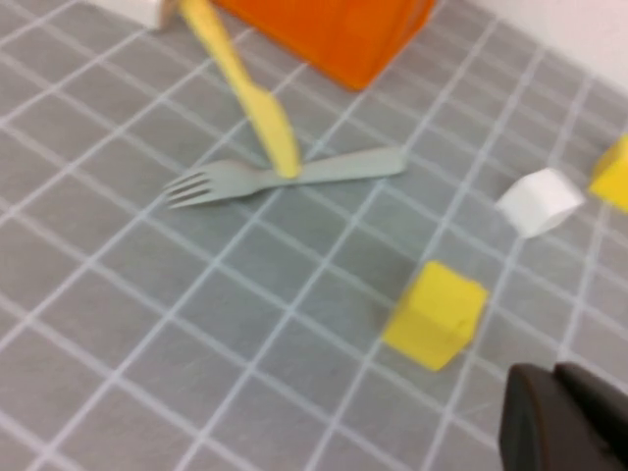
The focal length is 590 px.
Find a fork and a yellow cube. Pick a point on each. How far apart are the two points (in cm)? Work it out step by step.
Fork: at (219, 181), depth ≈ 32.7 cm
Yellow cube: at (433, 324), depth ≈ 29.0 cm
Offset in the image plane ≈ 13.3 cm
Depth offset = 32.7 - 29.0 = 3.7 cm
Straight-line distance = √(offset in the image plane² + depth offset²) = √(13.3² + 3.7²) = 13.8 cm
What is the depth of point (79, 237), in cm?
30.0
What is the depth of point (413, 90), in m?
0.442
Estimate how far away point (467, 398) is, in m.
0.311
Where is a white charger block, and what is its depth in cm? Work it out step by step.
Position in the image: (544, 198)
Edges: (513, 225), (566, 178)
Size in pixels = √((566 - 513)² + (225 - 178)²) = 71 px
True size ≈ 4.5 cm
Depth = focal length × true size / size in pixels = 590 × 4.5 / 71 = 37.4 cm
